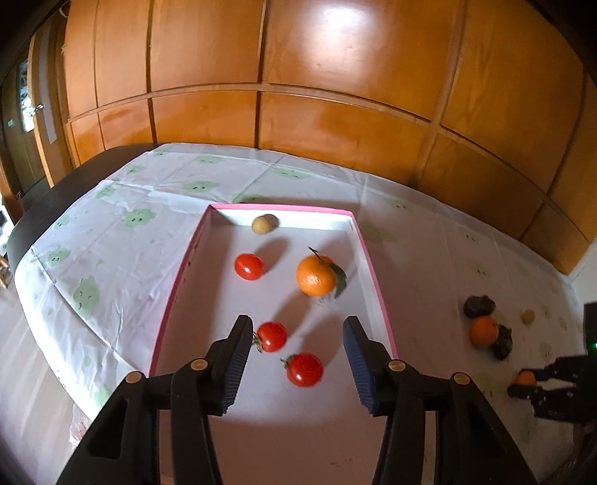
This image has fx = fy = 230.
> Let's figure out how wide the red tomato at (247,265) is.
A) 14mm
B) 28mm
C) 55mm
B)
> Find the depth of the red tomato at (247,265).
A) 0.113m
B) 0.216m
B)
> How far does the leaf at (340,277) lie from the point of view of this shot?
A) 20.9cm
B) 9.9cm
A)
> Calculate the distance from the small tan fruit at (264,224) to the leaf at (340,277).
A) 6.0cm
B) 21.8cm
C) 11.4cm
C)
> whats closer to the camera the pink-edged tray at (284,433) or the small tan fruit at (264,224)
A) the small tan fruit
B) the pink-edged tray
B)
